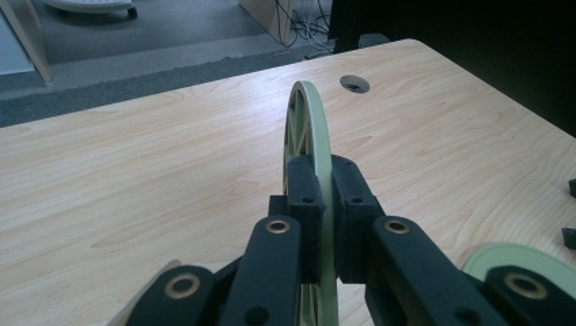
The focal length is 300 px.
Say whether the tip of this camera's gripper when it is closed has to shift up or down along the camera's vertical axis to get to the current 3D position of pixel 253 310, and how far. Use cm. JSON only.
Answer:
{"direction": "down", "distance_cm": 1.8}

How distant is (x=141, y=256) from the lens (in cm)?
24.8

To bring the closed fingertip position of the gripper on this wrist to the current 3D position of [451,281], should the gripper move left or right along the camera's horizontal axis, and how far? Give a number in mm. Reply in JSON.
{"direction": "right", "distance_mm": 21}

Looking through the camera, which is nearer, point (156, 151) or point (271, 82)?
point (156, 151)

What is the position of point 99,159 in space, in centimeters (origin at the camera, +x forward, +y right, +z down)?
(30.5, -19.6, -0.4)

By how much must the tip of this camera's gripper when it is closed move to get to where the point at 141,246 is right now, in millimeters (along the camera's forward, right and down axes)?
(139, -136, 64)

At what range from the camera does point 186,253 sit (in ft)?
0.837

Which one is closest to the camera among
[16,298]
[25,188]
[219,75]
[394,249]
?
[394,249]

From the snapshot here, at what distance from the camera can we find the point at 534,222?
33.5cm

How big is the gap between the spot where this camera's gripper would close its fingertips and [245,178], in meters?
0.211

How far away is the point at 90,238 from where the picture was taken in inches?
9.88

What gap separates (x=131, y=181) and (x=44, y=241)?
0.083 metres

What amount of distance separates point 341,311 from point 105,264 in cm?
19.8

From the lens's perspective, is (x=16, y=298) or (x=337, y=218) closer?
(x=337, y=218)

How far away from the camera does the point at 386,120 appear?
41.8 cm

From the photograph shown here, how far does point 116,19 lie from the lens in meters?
1.593

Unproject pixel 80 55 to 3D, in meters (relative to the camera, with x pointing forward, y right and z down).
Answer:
(1.341, -0.951, -0.497)

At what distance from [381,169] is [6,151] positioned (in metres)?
0.400

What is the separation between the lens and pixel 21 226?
0.249 metres

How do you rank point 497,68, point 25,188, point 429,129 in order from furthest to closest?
point 497,68 → point 429,129 → point 25,188

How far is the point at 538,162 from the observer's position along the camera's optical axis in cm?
40.6

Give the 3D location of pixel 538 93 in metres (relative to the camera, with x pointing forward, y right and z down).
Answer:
(0.741, 0.634, -0.178)

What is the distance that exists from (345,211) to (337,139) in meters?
0.306

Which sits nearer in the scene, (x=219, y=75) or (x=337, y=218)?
(x=337, y=218)

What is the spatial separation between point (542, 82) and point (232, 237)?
0.868 m

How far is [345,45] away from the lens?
1.484m

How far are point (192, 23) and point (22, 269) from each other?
1732 millimetres
